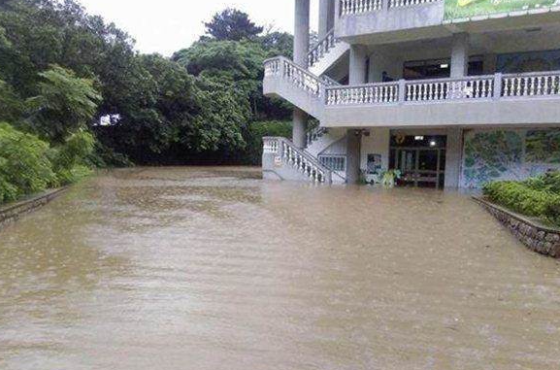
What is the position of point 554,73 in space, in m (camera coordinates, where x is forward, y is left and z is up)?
(13.25, -7.30, 2.97)

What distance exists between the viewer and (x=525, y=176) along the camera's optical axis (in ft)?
52.1

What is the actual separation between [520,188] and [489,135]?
25.3ft

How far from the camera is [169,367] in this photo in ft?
10.0

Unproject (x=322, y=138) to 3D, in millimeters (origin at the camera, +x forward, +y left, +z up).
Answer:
(18834, -1599, 1742)

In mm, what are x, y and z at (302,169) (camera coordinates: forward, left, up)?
(17874, -793, 551)

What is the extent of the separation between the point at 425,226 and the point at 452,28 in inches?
371

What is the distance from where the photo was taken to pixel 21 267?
548cm

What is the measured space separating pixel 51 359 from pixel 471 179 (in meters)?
15.7

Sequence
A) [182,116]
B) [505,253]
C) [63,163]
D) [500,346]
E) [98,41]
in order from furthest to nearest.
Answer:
[182,116] > [98,41] > [63,163] > [505,253] > [500,346]

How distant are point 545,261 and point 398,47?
45.9 feet

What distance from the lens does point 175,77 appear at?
1029 inches

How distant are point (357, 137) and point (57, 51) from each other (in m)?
11.4

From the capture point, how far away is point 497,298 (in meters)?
4.51

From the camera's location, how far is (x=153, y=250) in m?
6.22

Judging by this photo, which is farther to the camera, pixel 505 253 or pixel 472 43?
pixel 472 43

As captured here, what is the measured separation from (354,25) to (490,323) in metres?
14.3

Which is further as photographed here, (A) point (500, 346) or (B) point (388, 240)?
(B) point (388, 240)

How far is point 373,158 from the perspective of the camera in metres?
18.6

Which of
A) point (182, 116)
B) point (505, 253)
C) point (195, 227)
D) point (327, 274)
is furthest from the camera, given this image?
point (182, 116)

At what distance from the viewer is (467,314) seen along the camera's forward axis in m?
4.08

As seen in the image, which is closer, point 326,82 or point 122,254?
point 122,254

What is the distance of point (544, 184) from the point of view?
941cm
